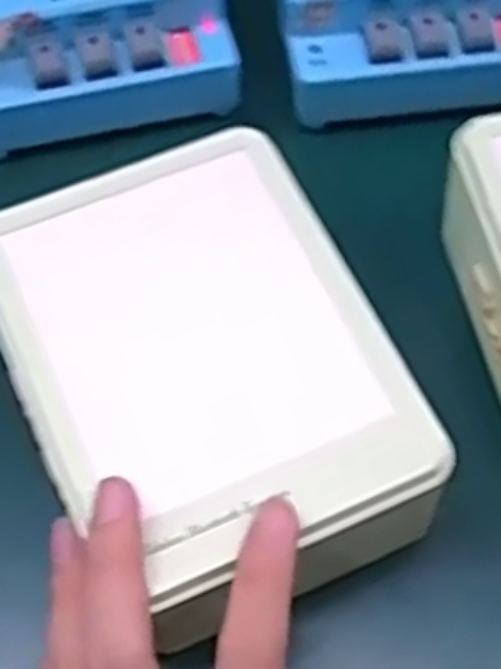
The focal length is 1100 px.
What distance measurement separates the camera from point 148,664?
10.95 inches

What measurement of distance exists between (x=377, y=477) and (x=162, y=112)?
0.187 m

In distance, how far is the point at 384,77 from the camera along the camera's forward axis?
0.416m

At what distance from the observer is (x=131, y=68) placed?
417mm

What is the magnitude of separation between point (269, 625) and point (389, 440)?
0.065 metres

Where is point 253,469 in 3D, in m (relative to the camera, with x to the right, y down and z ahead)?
(0.001, 0.038, 0.307)

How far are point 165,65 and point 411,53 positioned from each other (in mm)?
91

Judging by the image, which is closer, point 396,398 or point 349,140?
point 396,398

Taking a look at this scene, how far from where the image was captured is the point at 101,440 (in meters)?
0.313

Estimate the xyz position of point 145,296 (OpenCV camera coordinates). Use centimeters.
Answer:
(-3.2, -1.1, 34.1)

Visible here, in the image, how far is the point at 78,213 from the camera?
0.358 metres

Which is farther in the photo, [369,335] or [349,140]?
[349,140]

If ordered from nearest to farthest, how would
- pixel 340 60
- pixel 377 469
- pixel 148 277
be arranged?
pixel 377 469, pixel 148 277, pixel 340 60

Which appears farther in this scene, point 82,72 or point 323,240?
point 82,72

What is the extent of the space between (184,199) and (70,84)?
0.087 metres

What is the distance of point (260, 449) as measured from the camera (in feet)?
1.021

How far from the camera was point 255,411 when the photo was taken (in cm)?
31.9

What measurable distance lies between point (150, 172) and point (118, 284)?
0.044m

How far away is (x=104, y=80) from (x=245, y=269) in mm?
115

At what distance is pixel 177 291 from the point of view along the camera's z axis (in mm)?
341

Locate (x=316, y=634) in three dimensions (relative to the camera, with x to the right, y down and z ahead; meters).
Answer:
(0.020, 0.092, 0.331)

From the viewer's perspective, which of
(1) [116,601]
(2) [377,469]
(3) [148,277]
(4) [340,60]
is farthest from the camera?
(4) [340,60]

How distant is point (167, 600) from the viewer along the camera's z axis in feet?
0.945
